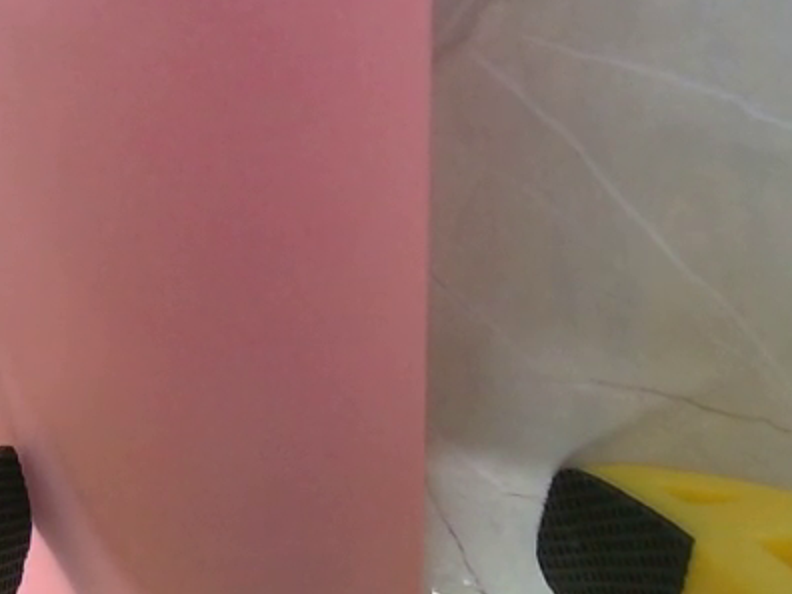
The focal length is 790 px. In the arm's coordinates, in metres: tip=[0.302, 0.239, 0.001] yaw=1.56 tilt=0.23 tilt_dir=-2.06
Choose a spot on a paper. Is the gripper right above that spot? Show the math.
Paper: pixel (97, 107)
Spot straight below the gripper: (299, 485)
Offset right in the image ≈ -0.020 m
Offset up in the image ≈ 0.046 m
Image right, in the arm's axes = (cos(yaw), sin(yaw)) = (cos(1.56), sin(1.56)) = (0.011, 1.000)
Image up, in the arm's axes = (-sin(yaw), cos(yaw)) = (-1.000, 0.011)
Move = offset right × image right + offset up × image up = -0.020 × (0.011, 1.000) + 0.046 × (-1.000, 0.011) = (-0.046, -0.019) m
Target = tip + move = (0.302, 0.239) + (-0.046, -0.019) = (0.256, 0.220) m
Distance to move = √((-0.046)² + (-0.019)²) = 0.050 m
Lined up (within 0.02 m)? 0.050 ≥ 0.02, so no
